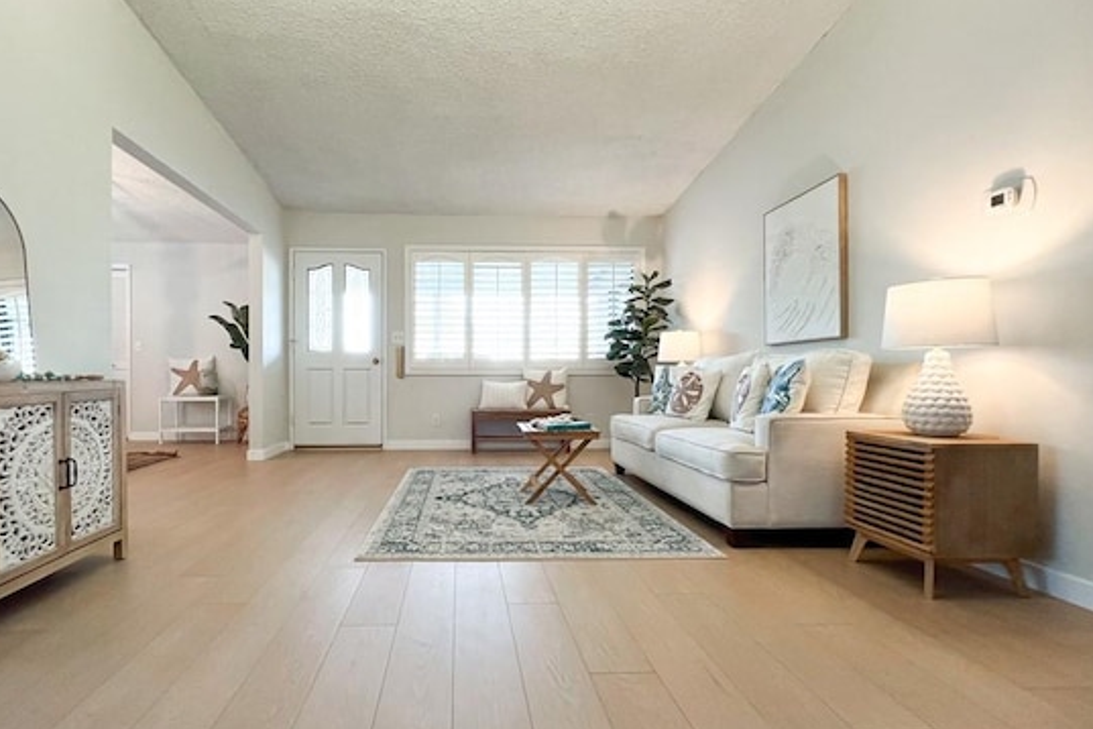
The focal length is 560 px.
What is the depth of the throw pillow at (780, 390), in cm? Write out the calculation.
Edge pixels: (795, 359), (779, 415)
True span ≈ 28.9 cm
Span in the image = √((795 - 779)² + (415 - 359)²) = 58 px
Distance from the camera = focal length × true span / span in the image = 560 × 28.9 / 58 = 279.0 cm
